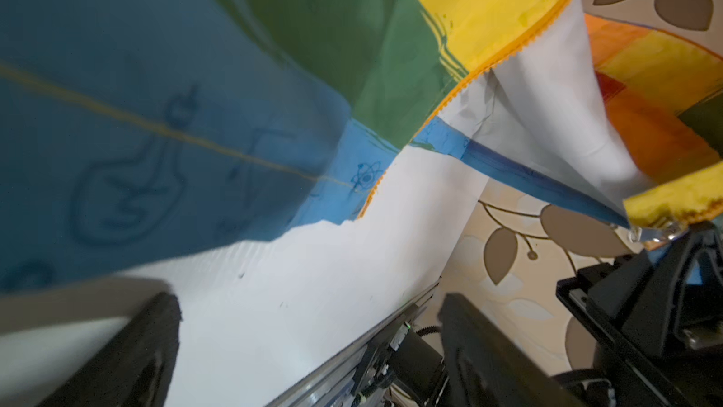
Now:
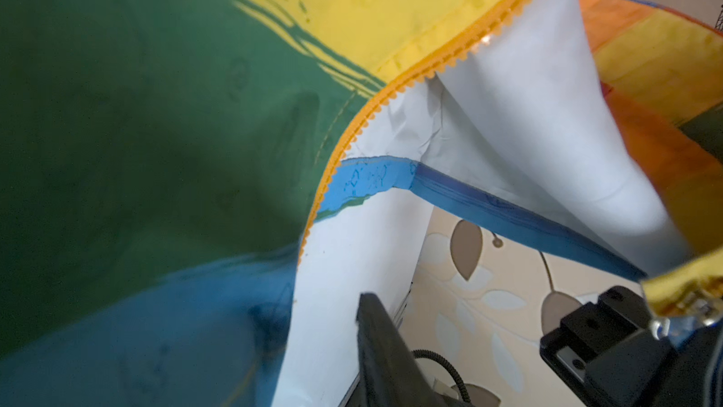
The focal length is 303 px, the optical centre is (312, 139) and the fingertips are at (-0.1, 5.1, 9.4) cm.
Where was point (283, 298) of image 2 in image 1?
[374, 166]
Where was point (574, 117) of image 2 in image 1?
[573, 94]
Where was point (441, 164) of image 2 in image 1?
[489, 141]
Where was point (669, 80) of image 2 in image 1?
[668, 81]
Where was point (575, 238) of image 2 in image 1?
[588, 200]
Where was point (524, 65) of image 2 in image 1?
[545, 61]
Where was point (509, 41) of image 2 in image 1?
[540, 47]
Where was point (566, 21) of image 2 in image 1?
[573, 35]
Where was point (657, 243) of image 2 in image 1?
[634, 188]
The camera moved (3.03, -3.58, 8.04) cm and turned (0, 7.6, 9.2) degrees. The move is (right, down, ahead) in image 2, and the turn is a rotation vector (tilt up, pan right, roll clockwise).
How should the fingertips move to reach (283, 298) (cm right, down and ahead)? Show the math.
Match in image 1: (374, 166)
Lens distortion: small
Corrected for the turn = (374, 166) rotated by (0, -7.6, -9.2) degrees = (337, 159)
Shift in y = 159 - 298 = -139 px
Pixels from centre = 159 - 139 = 20 px
Depth = (focal length * move down - pixels from centre * move ahead) / shift = (303 * (-3.58) - 20 * 8.04) / (-139) = (-1084.74 - 160.8) / (-139) = -1245.54 / (-139) = 9.0 cm
Right of the camera ≈ -0.9 cm
Down from the camera ≈ 4.4 cm
Offset = (right, down, depth) - fingertips = (-0.9, 4.4, 9.0) - (-0.1, 5.1, 9.4) = (-0.8, -0.7, -0.4) cm
Between the fingers? yes
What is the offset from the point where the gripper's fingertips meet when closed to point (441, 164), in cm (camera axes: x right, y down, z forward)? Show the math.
Match in image 1: (489, 141)
Lens distortion: small
Corrected for the turn = (489, 141) rotated by (0, -7.6, -9.2) degrees = (437, 117)
Shift in y = 117 - 164 = -47 px
Pixels from centre = 117 - 139 = -22 px
Depth = (focal length * move down - pixels from centre * move ahead) / shift = (303 * (-3.58) - (-22) * 8.04) / (-47) = (-1084.74 - (-176.88)) / (-47) = -907.86 / (-47) = 19.3 cm
Right of the camera = (x - centre x) * depth / focal length = (441 - 312) * 19.3 / 303 = 8.2 cm
Down from the camera = (y - centre y) * depth / focal length = (164 - 139) * 19.3 / 303 = 1.6 cm
Offset = (right, down, depth) - fingertips = (8.2, 1.6, 19.3) - (-0.1, 5.1, 9.4) = (8.3, -3.5, 9.9) cm
Between the fingers? no
